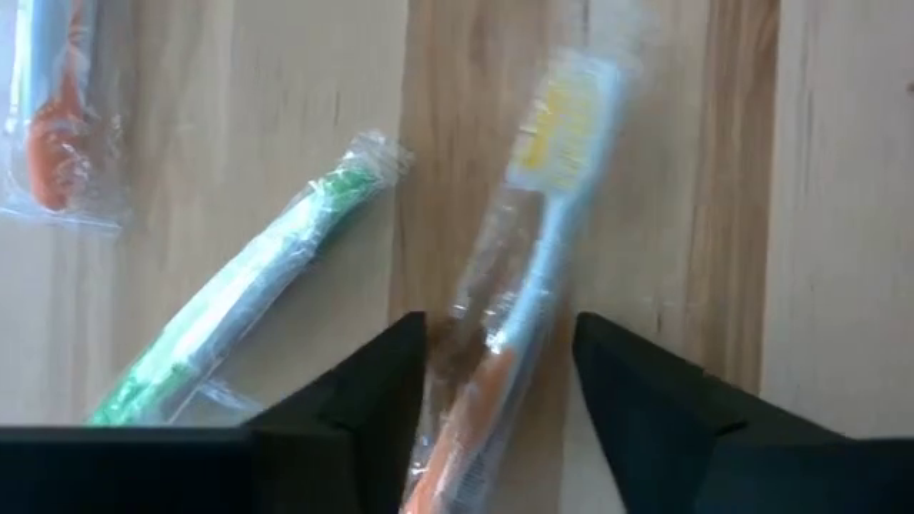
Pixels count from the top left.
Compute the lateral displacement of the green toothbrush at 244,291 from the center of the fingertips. 5.6 cm to the left.
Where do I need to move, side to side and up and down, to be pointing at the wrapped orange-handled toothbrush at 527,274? 0.4 cm to the right; 1.9 cm up.
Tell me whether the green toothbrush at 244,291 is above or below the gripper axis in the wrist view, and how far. 1.5 cm up.
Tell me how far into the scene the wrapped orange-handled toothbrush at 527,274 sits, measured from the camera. 9.9 cm.
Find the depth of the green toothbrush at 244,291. 9.9 cm.
